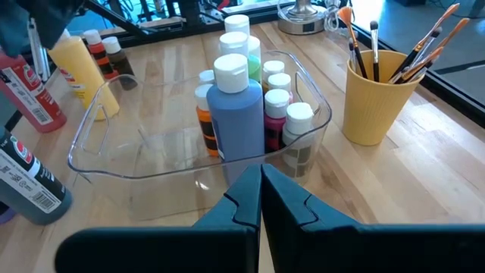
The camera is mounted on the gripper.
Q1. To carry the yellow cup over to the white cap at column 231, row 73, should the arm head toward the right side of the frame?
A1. no

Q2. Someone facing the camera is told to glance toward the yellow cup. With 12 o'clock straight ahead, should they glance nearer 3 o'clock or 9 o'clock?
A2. 9 o'clock

